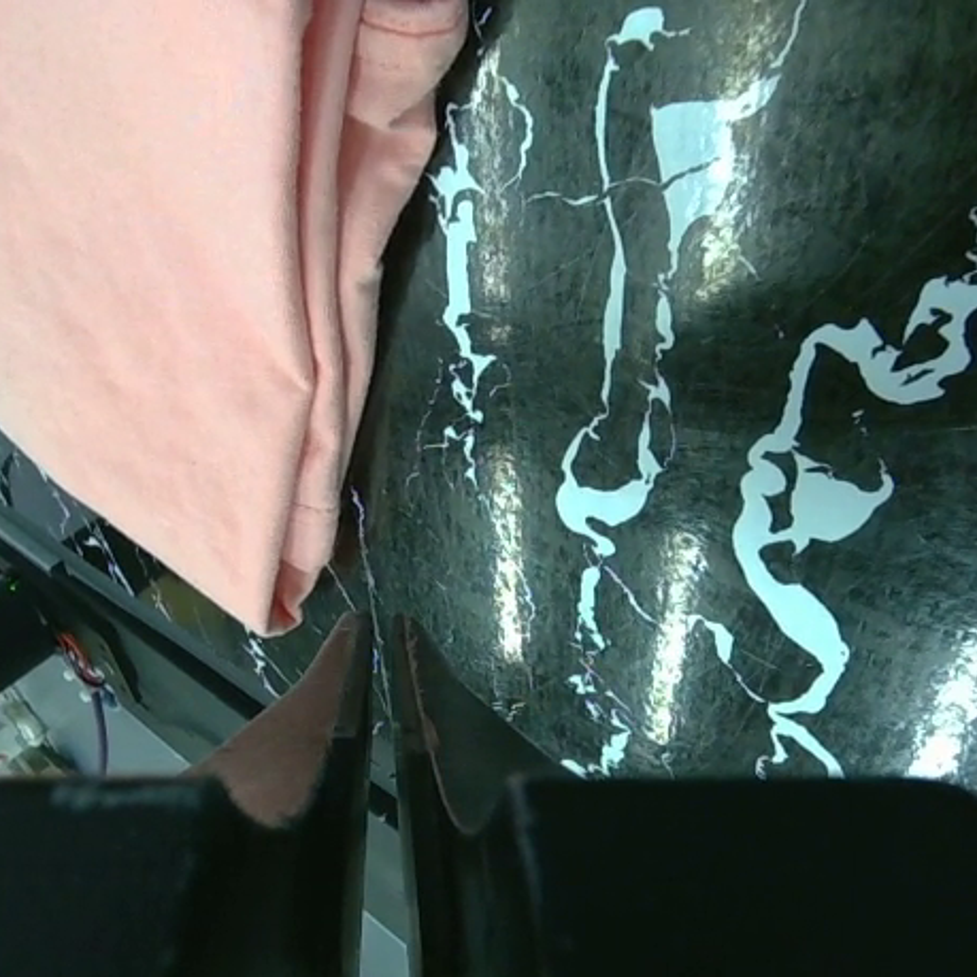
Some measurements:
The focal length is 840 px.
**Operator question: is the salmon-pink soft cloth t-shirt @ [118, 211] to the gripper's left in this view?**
yep

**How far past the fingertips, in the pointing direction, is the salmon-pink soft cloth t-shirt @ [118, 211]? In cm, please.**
Looks like 10.0 cm.

